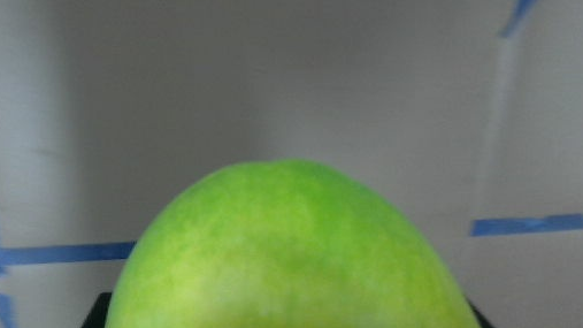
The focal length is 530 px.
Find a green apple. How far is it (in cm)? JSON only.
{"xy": [278, 276], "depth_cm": 11.4}
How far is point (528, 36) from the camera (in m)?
0.238
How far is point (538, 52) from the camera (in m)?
0.241
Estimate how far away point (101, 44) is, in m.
0.228
